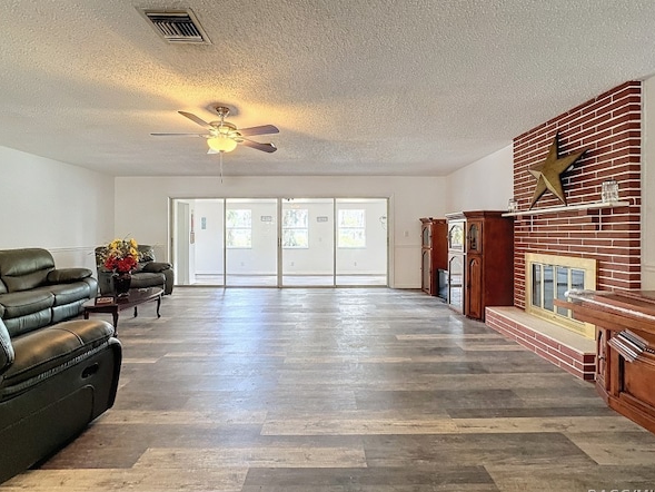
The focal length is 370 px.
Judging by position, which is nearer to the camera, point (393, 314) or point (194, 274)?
point (393, 314)

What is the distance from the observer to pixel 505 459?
1898 mm

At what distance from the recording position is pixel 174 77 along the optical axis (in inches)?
109

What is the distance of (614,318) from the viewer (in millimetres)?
2231

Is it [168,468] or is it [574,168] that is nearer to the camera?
[168,468]

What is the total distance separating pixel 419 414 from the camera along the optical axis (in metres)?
2.36

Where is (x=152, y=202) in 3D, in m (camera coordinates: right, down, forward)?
(-3.67, -0.93, 7.82)

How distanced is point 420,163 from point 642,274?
380 cm

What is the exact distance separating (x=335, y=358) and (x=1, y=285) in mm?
4220

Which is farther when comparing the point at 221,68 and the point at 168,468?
the point at 221,68

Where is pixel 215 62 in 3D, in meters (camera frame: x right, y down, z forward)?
(-0.77, -1.26, 2.54)

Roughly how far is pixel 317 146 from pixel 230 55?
2.63 m

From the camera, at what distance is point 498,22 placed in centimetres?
205

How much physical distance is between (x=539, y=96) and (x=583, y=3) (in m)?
1.40

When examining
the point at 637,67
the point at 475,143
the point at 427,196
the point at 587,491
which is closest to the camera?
the point at 587,491

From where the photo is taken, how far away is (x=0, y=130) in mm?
4333

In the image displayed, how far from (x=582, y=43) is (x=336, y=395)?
280 cm

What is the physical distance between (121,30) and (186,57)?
40cm

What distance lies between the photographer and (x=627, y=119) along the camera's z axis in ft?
9.53

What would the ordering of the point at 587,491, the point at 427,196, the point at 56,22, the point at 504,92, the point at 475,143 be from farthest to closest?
the point at 427,196
the point at 475,143
the point at 504,92
the point at 56,22
the point at 587,491

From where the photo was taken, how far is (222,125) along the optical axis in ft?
11.4

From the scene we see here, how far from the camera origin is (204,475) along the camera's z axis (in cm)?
180

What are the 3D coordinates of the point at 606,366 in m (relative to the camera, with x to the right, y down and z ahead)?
(1.89, 0.81, 2.49)
